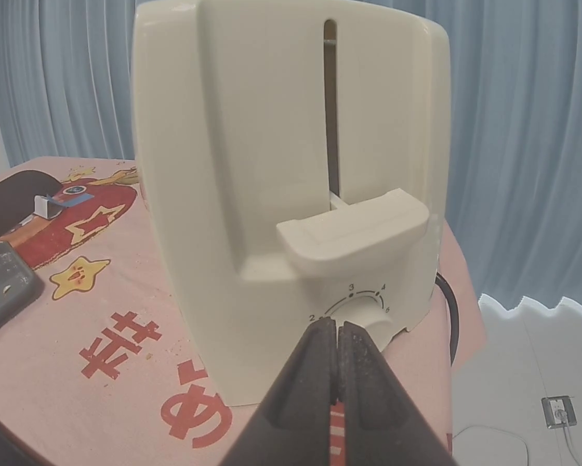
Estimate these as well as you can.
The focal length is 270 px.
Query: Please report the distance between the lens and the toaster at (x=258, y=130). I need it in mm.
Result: 68
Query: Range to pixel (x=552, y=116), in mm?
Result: 520
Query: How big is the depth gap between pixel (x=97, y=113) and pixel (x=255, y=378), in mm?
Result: 1133
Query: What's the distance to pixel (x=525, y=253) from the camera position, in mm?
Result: 783
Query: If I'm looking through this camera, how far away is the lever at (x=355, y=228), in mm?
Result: 79
